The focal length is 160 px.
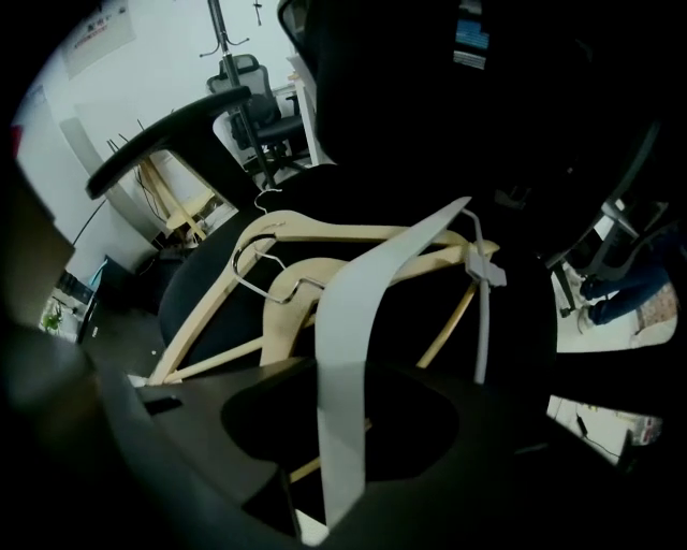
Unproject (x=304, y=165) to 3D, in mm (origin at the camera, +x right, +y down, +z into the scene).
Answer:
(-369, -1035, 1397)

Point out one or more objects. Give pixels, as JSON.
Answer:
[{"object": "rack", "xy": [220, 27]}]

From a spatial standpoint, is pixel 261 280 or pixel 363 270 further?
pixel 261 280

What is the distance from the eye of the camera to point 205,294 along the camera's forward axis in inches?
6.12

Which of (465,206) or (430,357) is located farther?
(465,206)

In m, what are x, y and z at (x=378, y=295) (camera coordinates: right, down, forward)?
(0.025, 0.016, 0.111)

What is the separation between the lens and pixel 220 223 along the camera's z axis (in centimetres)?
109.6

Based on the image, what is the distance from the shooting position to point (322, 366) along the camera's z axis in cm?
9.6

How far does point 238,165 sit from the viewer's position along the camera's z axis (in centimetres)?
21.4

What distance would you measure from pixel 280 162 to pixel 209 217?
80.0 centimetres

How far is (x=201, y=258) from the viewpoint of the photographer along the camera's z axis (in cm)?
18.9

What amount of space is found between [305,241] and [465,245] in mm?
199

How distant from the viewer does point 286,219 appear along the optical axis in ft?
0.664

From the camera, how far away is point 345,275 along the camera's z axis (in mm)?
117

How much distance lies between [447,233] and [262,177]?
1.766m

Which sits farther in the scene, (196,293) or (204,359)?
(196,293)

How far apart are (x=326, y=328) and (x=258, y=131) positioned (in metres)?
1.321

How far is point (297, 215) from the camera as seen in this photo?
20.7 centimetres
